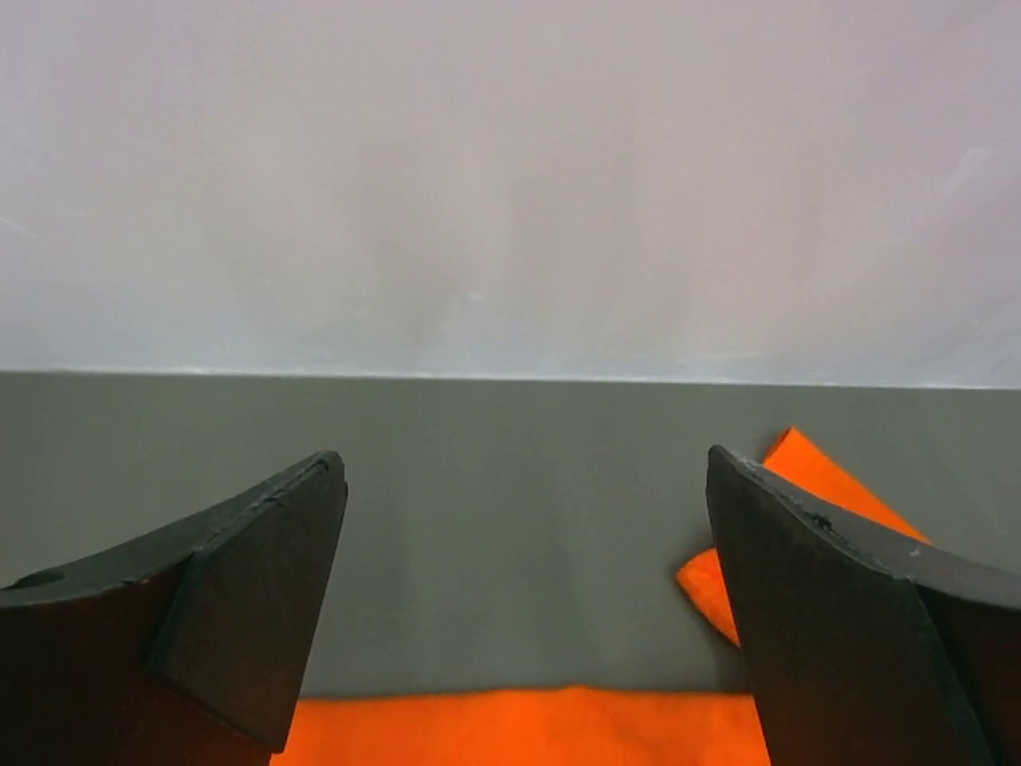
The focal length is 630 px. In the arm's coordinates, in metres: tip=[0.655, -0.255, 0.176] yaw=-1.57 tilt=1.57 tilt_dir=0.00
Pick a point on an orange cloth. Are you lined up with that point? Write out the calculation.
Orange cloth: at (568, 726)
Where the gripper would land if lowered vertically: (438, 649)
Error right in the picture ≈ 0.053 m
Error up in the picture ≈ -0.027 m
Picture right, in the arm's axes = (cos(yaw), sin(yaw)) = (cos(-1.57), sin(-1.57)) = (0.001, -1.000)
Picture up, in the arm's axes = (-sin(yaw), cos(yaw)) = (1.000, 0.001)
Move = error right × picture right + error up × picture up = 0.053 × (0.001, -1.000) + (-0.027) × (1.000, 0.001) = (-0.027, -0.053) m
New position = tip + move = (0.655, -0.255) + (-0.027, -0.053) = (0.628, -0.308) m
Distance to move = √((-0.027)² + (-0.053)²) = 0.059 m
Lined up (within 0.02 m)? 0.059 ≥ 0.02, so no
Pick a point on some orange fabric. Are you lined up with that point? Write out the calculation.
Orange fabric: at (795, 458)
Where the gripper would land if lowered vertically: (438, 649)
Error right in the picture ≈ 0.190 m
Error up in the picture ≈ 0.116 m
Picture right, in the arm's axes = (cos(yaw), sin(yaw)) = (cos(-1.57), sin(-1.57)) = (0.001, -1.000)
Picture up, in the arm's axes = (-sin(yaw), cos(yaw)) = (1.000, 0.001)
Move = error right × picture right + error up × picture up = 0.190 × (0.001, -1.000) + 0.116 × (1.000, 0.001) = (0.116, -0.190) m
New position = tip + move = (0.655, -0.255) + (0.116, -0.190) = (0.771, -0.445) m
Distance to move = √(0.116² + (-0.190)²) = 0.223 m
Lined up (within 0.02 m)? 0.223 ≥ 0.02, so no
